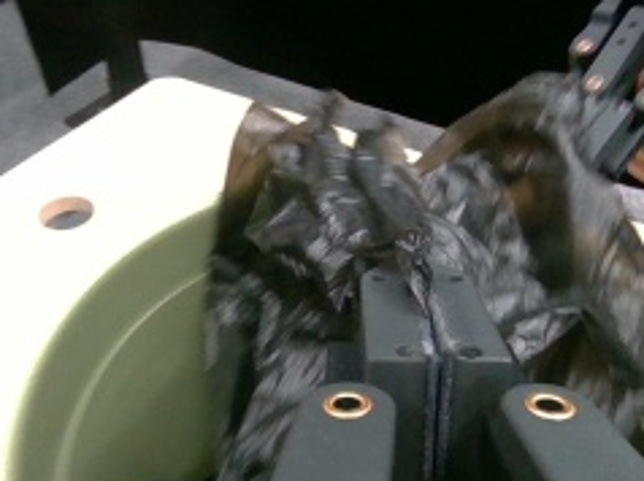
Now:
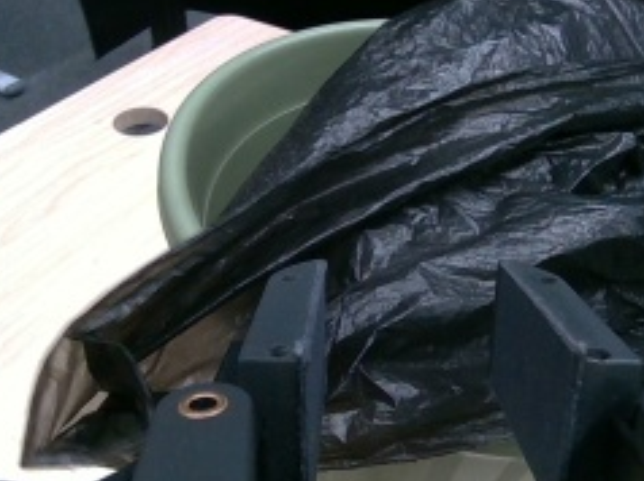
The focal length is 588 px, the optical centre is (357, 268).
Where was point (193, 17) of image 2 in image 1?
[149, 49]
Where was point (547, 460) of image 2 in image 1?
on the gripper
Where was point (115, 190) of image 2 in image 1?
[37, 298]
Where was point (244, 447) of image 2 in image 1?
on the gripper
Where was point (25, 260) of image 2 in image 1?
out of view
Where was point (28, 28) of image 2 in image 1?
out of view
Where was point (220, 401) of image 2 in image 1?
on the gripper
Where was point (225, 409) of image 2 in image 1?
on the gripper
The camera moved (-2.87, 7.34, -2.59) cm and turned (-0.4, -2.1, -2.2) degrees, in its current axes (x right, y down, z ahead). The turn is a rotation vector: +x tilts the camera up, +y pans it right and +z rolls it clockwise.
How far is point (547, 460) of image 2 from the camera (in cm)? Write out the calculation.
Same point in image 1: it moves with the camera, so can't triangulate
Estimated depth ~ 8.1 cm
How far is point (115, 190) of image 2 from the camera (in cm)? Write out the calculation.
Same point in image 1: (37, 298)
Lens distortion: small
Corrected for the turn = (37, 298) rotated by (0.4, 2.1, 2.2) degrees = (64, 282)
Parallax in y = 282 - 190 = 92 px
Pixels from centre = 282 - 268 = 14 px
Depth = (focal length * move down - pixels from centre * move ahead) / parallax = (588 * 7.34 - 14 * (-2.59)) / 92 = (4315.92 - (-36.26)) / 92 = 4352.18 / 92 = 47.3 cm
